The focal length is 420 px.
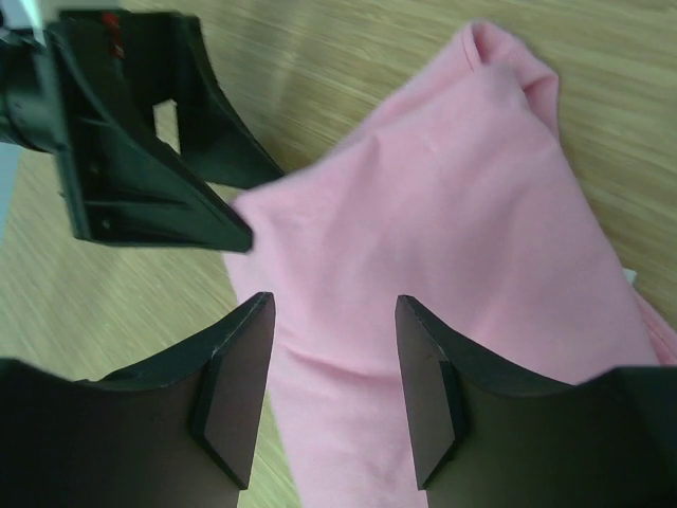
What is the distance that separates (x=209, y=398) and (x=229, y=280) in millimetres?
241

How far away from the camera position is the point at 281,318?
213 mm

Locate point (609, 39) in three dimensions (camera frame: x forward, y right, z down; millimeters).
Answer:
(179, 118, -93)

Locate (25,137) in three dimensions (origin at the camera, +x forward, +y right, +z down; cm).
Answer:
(21.7, -16.6, -6.2)

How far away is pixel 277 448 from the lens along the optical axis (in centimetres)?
28.7

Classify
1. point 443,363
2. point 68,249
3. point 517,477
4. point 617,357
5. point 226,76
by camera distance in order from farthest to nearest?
1. point 68,249
2. point 226,76
3. point 617,357
4. point 443,363
5. point 517,477

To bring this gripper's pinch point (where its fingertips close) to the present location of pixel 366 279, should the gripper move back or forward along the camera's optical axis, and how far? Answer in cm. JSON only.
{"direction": "forward", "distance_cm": 5.0}

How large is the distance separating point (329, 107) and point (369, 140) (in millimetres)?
77

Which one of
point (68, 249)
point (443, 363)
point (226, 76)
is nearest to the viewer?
point (443, 363)

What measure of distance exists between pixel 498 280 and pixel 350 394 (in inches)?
3.46

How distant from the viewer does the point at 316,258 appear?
0.670 ft

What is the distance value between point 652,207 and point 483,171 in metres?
0.070

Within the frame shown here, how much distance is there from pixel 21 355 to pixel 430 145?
585 mm

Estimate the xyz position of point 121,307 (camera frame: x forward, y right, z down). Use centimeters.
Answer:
(39.4, -20.9, 5.2)

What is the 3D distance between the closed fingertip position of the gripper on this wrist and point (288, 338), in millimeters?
74

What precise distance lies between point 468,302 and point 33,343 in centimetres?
54.5

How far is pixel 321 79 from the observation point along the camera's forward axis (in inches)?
10.38

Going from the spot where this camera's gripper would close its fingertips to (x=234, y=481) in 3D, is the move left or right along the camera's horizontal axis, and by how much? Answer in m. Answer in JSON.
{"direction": "left", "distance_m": 0.022}

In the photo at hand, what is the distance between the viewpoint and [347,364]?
202mm

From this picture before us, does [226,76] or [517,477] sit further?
[226,76]

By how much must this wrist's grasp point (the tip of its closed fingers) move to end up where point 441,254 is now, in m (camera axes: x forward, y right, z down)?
(0.041, 0.049, -0.018)

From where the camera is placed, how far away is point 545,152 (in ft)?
0.585

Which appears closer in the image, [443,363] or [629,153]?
[443,363]

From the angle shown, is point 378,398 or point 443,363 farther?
point 378,398

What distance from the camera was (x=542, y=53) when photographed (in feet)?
0.636

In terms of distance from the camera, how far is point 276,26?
0.284m

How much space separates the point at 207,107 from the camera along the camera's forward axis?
10.11 inches
